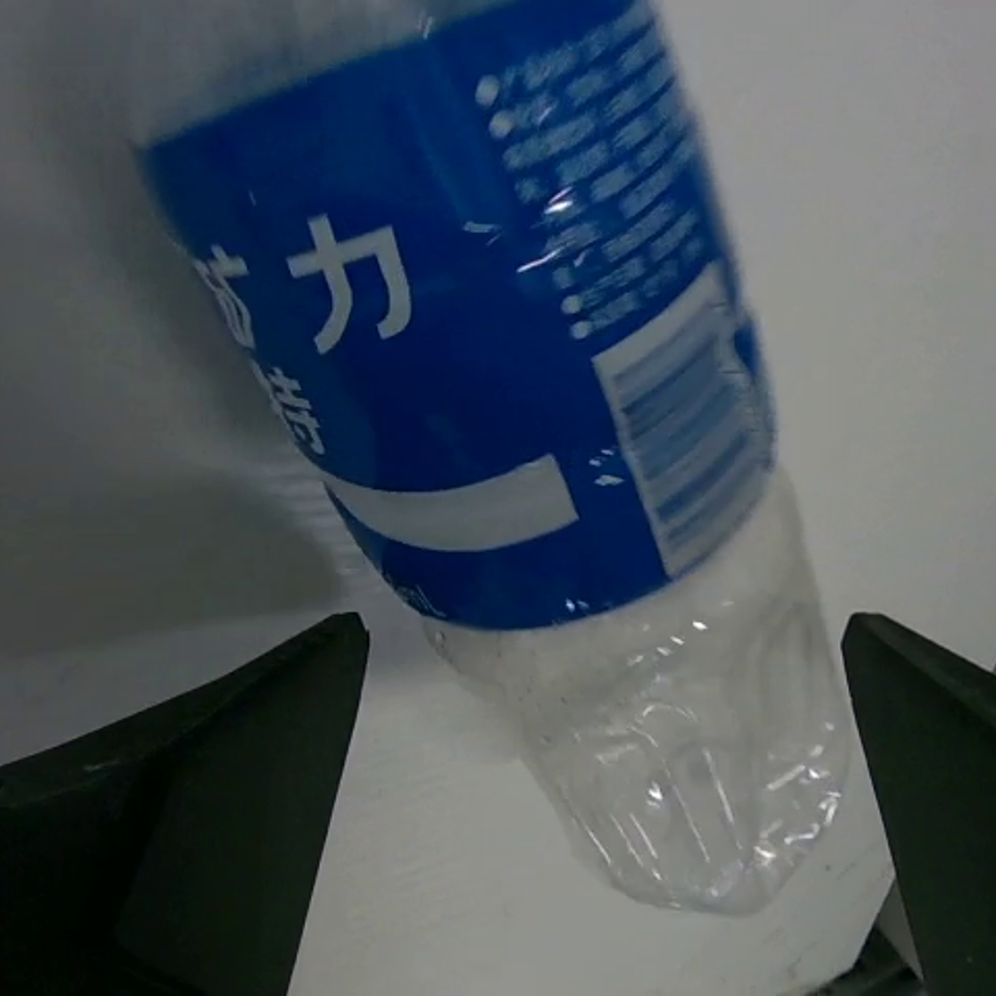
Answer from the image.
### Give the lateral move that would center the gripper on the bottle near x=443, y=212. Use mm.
Left: 13 millimeters.

